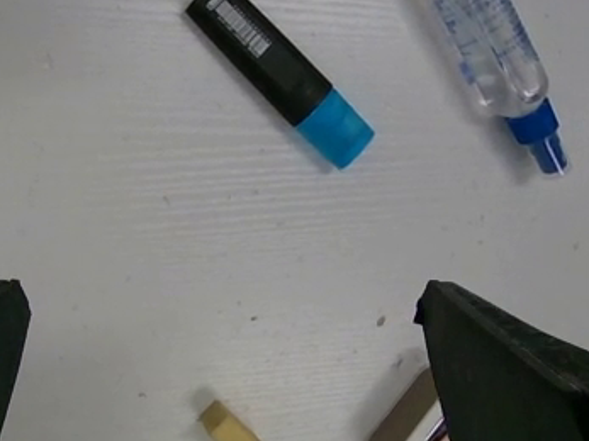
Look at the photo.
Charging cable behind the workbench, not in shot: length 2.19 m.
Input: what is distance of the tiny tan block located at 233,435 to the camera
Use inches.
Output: about 12.2in
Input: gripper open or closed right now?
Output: It's open
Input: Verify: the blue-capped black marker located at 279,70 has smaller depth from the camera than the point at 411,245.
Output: yes
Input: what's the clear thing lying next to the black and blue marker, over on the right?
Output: Bottle
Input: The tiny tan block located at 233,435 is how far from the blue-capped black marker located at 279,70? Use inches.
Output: about 6.7in
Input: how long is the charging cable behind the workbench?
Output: The charging cable is 2.19 m long.
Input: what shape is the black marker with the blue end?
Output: Long and rectangular
